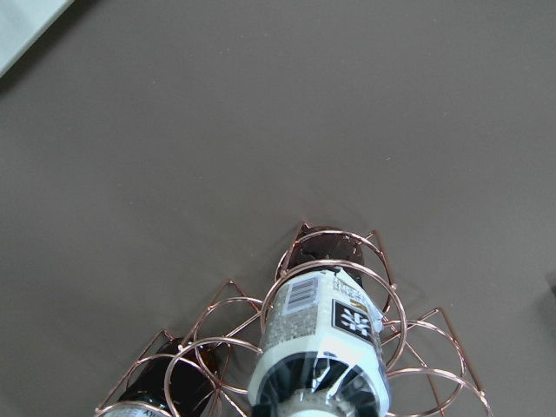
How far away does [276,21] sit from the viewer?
0.968ft

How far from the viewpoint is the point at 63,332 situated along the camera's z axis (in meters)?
0.392

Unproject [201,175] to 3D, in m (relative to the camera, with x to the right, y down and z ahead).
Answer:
(-0.065, -0.027, 0.334)

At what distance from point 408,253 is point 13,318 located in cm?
38.0

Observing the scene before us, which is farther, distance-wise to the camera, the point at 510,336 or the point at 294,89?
the point at 510,336

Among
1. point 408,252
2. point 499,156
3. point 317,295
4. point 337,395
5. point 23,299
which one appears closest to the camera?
point 337,395

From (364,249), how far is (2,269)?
0.337 m

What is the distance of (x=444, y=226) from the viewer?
32.6 centimetres

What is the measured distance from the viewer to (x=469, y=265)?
0.333 meters

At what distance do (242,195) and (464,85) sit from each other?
189 mm

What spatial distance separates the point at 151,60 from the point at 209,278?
18.8 cm

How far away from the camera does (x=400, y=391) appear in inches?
14.69

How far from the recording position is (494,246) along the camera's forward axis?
327 mm

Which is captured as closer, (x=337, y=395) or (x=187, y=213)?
(x=337, y=395)

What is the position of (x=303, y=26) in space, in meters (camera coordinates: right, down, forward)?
(0.018, -0.133, 0.294)

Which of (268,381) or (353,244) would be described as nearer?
(268,381)

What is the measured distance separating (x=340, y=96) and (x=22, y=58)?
255 mm

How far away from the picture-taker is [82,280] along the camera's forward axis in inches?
14.70

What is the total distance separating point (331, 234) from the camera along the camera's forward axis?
319mm

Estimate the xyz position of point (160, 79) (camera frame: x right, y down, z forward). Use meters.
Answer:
(-0.093, -0.100, 0.315)

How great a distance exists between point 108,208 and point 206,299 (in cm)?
11.8

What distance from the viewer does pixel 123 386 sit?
40.3 centimetres

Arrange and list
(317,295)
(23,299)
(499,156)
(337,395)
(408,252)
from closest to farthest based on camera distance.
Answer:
1. (337,395)
2. (317,295)
3. (499,156)
4. (408,252)
5. (23,299)
